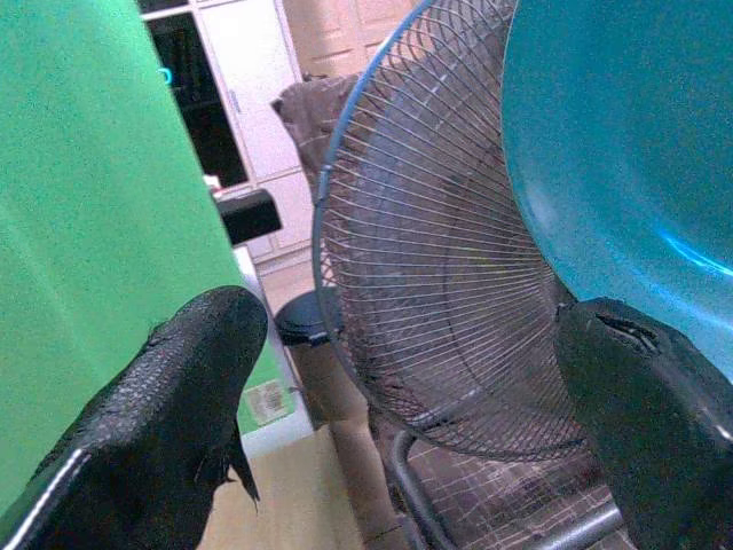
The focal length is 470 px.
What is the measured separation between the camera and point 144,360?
68mm

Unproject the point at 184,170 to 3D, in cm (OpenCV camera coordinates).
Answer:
(-9.5, -5.5, 23.7)

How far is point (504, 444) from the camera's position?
1.538ft

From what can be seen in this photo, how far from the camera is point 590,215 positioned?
0.757 ft

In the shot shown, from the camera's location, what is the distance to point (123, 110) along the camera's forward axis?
8.76 inches

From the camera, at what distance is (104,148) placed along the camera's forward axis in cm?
22.7

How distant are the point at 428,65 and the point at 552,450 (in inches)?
15.14

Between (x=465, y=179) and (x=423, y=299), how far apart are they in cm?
11.0

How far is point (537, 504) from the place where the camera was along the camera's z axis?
465 millimetres

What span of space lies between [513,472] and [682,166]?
0.384 metres

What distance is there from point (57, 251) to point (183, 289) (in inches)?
2.51

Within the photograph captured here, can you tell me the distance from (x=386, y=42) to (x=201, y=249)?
18.7 cm

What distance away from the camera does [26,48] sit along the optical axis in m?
0.204

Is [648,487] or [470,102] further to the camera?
[470,102]

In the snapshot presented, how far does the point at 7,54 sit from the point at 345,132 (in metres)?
0.207

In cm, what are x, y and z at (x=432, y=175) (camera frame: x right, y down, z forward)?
(5.1, -8.3, 37.9)

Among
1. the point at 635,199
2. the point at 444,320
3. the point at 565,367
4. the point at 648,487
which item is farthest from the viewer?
the point at 444,320

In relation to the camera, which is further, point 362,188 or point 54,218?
point 362,188

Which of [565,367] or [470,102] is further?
[470,102]

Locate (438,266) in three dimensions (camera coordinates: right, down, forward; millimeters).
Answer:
(59, -10, 406)

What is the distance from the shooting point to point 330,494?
0.241 metres

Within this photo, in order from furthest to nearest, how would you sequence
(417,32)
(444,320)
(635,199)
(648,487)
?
(444,320) → (417,32) → (635,199) → (648,487)

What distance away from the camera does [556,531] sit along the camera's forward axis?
437mm
